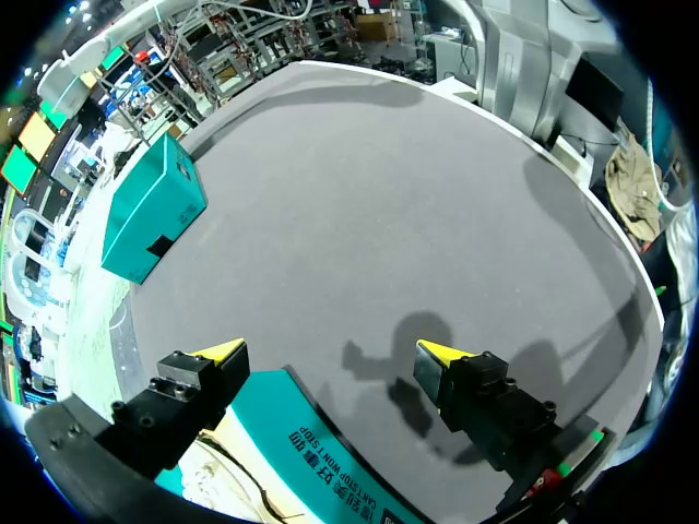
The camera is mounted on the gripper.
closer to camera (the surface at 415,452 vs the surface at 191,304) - The surface at 415,452.
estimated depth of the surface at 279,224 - 38 centimetres.
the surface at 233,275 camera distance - 36 centimetres.
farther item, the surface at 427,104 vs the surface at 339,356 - The surface at 427,104.
